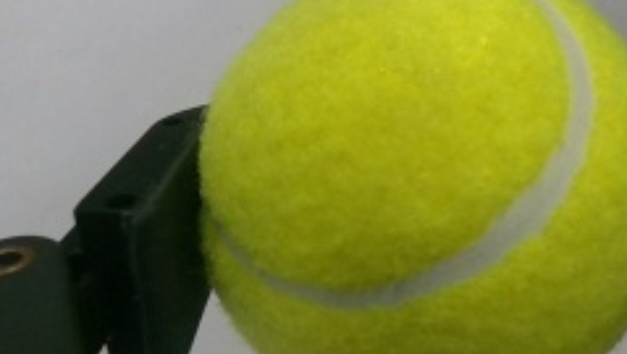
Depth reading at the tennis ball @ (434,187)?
~6.2 centimeters
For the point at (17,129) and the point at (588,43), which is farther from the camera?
The point at (17,129)
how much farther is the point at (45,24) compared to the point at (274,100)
~22.4 centimeters
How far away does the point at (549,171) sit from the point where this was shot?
~6.2 centimeters
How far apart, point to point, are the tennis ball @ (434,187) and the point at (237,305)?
~3.5 centimeters
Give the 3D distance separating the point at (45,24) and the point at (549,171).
~29.1 centimeters
